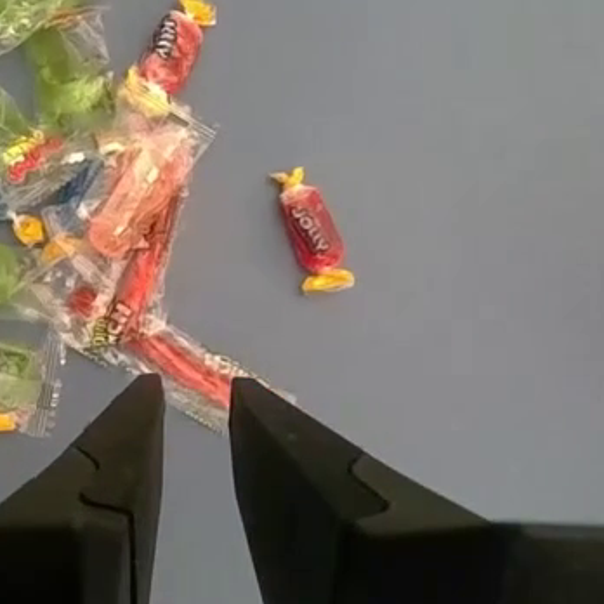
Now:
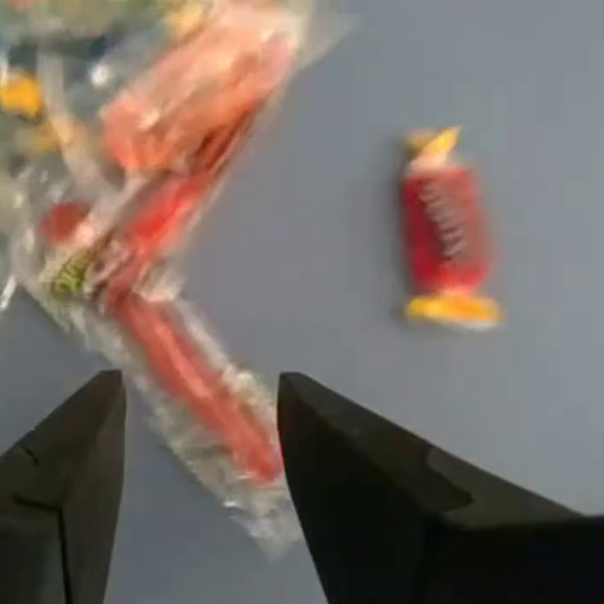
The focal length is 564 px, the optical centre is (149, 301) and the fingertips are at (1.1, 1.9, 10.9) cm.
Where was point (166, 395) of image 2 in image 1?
[175, 385]
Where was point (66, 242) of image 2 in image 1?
[89, 314]
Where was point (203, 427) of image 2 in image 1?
[202, 396]
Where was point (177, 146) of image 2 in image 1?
[139, 234]
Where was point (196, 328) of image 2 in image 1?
[182, 338]
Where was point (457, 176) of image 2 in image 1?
[309, 198]
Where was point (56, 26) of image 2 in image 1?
[43, 184]
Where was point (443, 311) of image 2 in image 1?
[323, 284]
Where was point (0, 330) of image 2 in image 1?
[65, 377]
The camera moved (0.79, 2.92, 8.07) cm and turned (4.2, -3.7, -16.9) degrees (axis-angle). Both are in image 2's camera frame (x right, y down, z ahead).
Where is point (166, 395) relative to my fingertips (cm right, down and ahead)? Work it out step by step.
In image 1: (175, 385)
Lens distortion: small
With the camera's turn undone = (175, 385) rotated by (-4.2, 3.7, 16.9) degrees = (180, 437)
Shift in y = 437 - 395 = 42 px
Pixels from centre = 437 - 301 = 136 px
Depth = (focal length * move down - pixels from centre * move ahead) / shift = (564 * 2.92 - 136 * 8.07) / 42 = (1646.88 - 1097.52) / 42 = 549.36 / 42 = 13.1 cm
Right of the camera = (x - centre x) * depth / focal length = (166 - 149) * 13.1 / 564 = 0.4 cm
Down from the camera = (y - centre y) * depth / focal length = (395 - 301) * 13.1 / 564 = 2.2 cm
From the fingertips = (right, down, depth) - fingertips = (0.4, 2.2, 13.1) - (1.1, 1.9, 10.9) = (-0.7, 0.3, 2.2) cm
Between the fingers? no
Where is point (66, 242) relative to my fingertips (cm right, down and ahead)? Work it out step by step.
In image 1: (89, 314)
Lens distortion: small
With the camera's turn undone = (89, 314) rotated by (-4.2, 3.7, 16.9) degrees = (118, 342)
Shift in y = 342 - 242 = 100 px
Pixels from centre = 342 - 301 = 41 px
Depth = (focal length * move down - pixels from centre * move ahead) / shift = (564 * 2.92 - 41 * 8.07) / 100 = (1646.88 - 330.87) / 100 = 1316.01 / 100 = 13.2 cm
Right of the camera = (x - centre x) * depth / focal length = (66 - 149) * 13.2 / 564 = -1.9 cm
Down from the camera = (y - centre y) * depth / focal length = (242 - 301) * 13.2 / 564 = -1.4 cm
From the fingertips = (right, down, depth) - fingertips = (-1.9, -1.4, 13.2) - (1.1, 1.9, 10.9) = (-3.0, -3.3, 2.3) cm
Between the fingers? no
